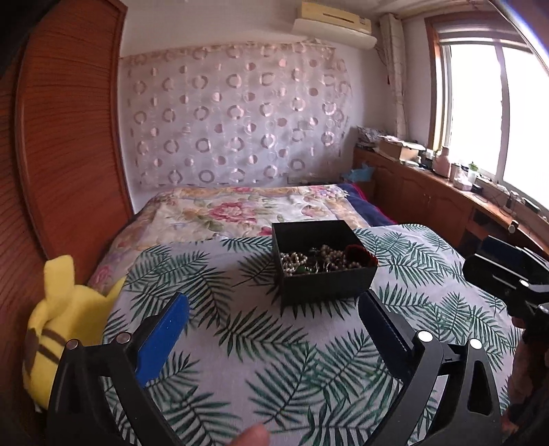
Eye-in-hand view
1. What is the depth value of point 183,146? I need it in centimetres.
Maybe 180.2 centimetres.
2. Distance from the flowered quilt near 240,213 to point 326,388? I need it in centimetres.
104.4 centimetres
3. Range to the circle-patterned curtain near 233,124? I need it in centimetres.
The circle-patterned curtain near 233,124 sits about 179.5 centimetres away.
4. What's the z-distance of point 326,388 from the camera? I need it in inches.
Around 6.7 inches.
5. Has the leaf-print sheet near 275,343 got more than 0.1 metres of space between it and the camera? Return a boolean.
true
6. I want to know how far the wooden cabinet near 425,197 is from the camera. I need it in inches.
Somewhere near 48.9 inches.
